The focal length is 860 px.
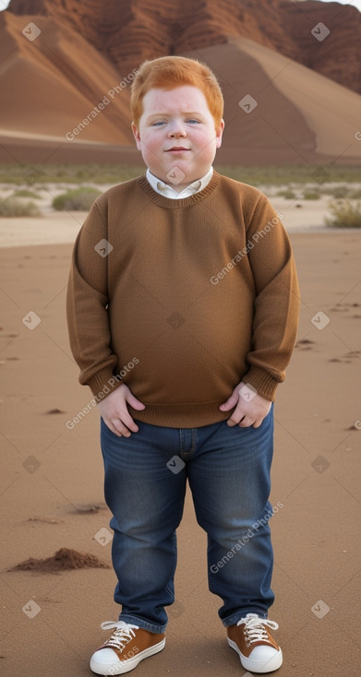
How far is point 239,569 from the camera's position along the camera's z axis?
2258 mm

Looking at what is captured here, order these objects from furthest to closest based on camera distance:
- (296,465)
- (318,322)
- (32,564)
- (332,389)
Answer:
(318,322)
(332,389)
(296,465)
(32,564)

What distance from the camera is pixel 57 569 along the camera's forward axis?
2752 millimetres

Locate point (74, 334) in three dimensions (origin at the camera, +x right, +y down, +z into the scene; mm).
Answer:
(-279, -11, 2246)

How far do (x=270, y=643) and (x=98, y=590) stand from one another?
0.63 meters

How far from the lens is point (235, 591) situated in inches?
90.3

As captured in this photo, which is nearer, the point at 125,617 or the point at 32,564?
the point at 125,617

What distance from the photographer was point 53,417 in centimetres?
430

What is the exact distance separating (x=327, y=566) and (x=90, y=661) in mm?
864

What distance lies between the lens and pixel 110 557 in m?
2.84

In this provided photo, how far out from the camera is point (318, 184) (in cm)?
3516

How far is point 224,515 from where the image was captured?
2219 millimetres

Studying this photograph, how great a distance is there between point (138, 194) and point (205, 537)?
4.33 ft

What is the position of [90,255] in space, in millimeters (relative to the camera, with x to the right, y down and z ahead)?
(-234, -218, 2232)

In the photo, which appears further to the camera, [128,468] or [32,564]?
[32,564]

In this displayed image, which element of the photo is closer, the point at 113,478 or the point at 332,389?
the point at 113,478

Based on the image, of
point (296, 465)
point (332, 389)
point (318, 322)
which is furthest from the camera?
point (318, 322)

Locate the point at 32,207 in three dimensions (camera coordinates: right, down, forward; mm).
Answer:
(-3000, -2653, 17375)

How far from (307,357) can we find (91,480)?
2.37 m

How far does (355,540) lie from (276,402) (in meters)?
1.60

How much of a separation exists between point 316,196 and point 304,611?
21615 mm

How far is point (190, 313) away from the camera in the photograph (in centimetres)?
214

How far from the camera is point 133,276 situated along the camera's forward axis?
2172 mm
